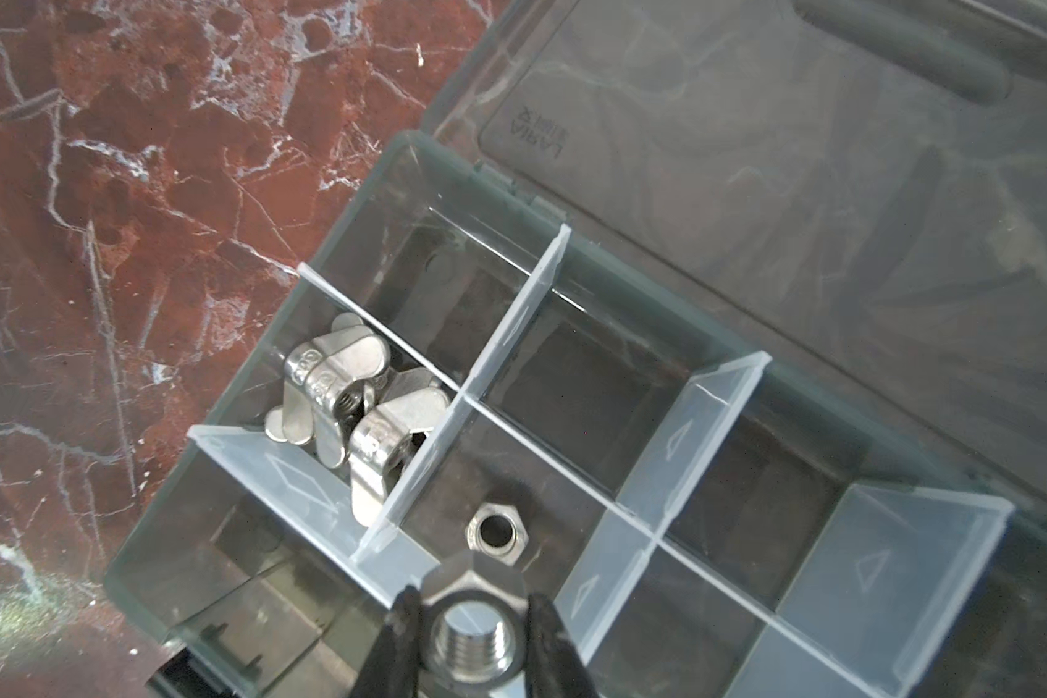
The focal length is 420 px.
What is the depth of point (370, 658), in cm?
6.8
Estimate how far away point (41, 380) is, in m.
0.219
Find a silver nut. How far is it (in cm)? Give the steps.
Pixel: (497, 536)
Endpoints: (471, 519), (527, 542)
Apparent span = √((527 − 471)² + (542 − 519)²) = 61 px
True span ≈ 2.5 cm
Depth = focal length × true span ÷ apparent span = 420 × 2.5 ÷ 61 = 17.2 cm
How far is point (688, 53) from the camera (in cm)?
20.0
